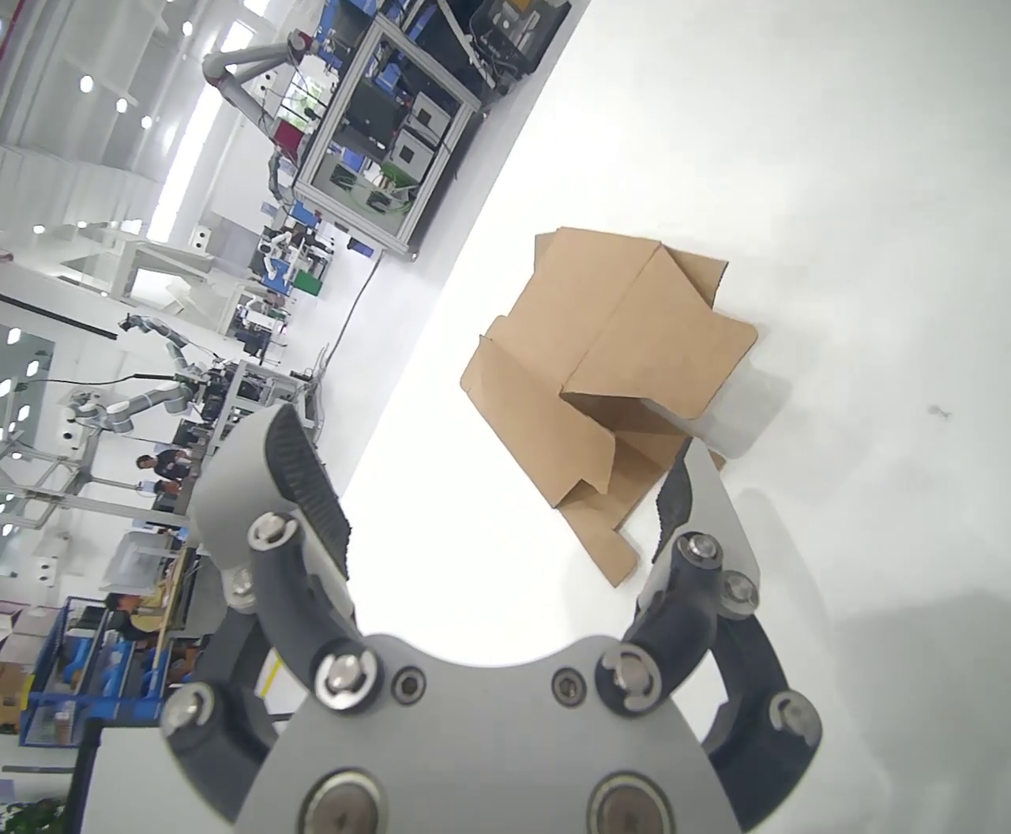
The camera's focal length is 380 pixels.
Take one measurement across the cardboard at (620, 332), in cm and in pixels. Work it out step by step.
Real size ≈ 14.3 cm
Edge pixels: (538, 489), (666, 247)
Size in pixels = √((666 − 538)² + (489 − 247)²) = 274 px
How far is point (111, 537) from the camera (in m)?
4.222
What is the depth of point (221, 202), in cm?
525.5
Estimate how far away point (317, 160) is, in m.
2.301
